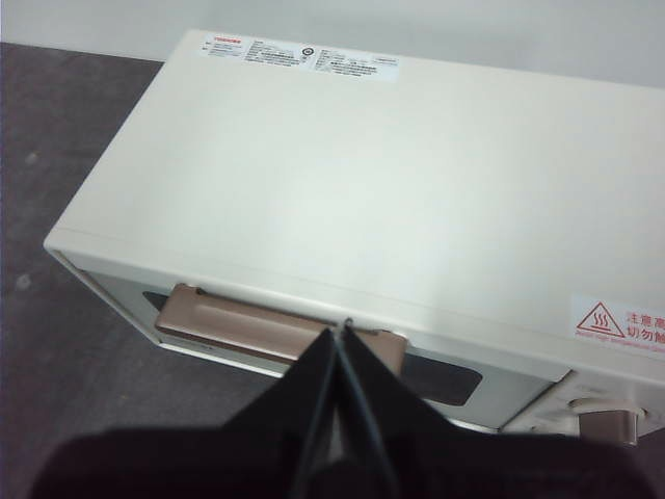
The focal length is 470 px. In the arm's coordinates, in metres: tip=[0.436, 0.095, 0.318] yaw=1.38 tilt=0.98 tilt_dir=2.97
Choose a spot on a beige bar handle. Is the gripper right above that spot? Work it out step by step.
Beige bar handle: pixel (271, 333)
Spot straight below the gripper: (343, 424)
Error right in the picture: about -0.038 m
Error up in the picture: about 0.049 m
Picture right, in the arm's axes = (cos(yaw), sin(yaw)) = (cos(1.38), sin(1.38)) = (0.190, 0.982)
Picture up, in the arm's axes = (-sin(yaw), cos(yaw)) = (-0.982, 0.190)
Move = error right * picture right + error up * picture up = -0.038 * (0.190, 0.982) + 0.049 * (-0.982, 0.190) = (-0.055, -0.028) m
New position = tip + move = (0.436, 0.095) + (-0.055, -0.028) = (0.381, 0.067) m
Length of the move = sqrt((-0.055)^2 + (-0.028)^2) = 0.062 m
Lined up (within 0.02 m)? 0.062 >= 0.02, so no
